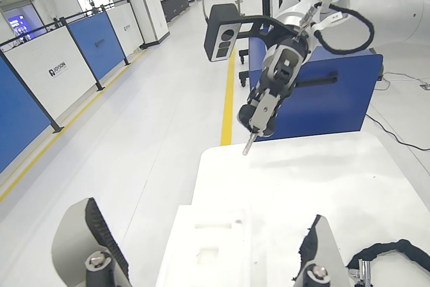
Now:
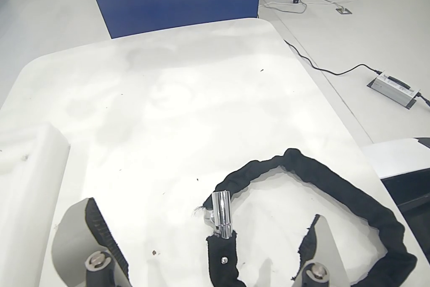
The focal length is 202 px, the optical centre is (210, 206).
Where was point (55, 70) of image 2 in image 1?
[226, 160]
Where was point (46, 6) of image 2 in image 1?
[165, 81]
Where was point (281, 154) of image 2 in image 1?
[396, 241]
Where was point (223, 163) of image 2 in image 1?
[354, 241]
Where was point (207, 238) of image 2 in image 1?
[355, 285]
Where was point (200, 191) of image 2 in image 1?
[342, 257]
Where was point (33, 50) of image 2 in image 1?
[156, 116]
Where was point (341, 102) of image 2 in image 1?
[428, 177]
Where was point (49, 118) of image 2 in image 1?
[232, 194]
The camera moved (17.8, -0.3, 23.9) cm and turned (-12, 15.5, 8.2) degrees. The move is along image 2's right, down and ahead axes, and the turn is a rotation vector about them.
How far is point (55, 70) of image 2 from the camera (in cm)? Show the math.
Match in image 1: (226, 160)
Lens distortion: too large to triangulate
Depth by eye: about 41.7 cm
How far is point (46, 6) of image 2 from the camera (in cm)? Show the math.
Match in image 1: (165, 81)
Lens distortion: too large to triangulate
Depth by eye: about 213.7 cm
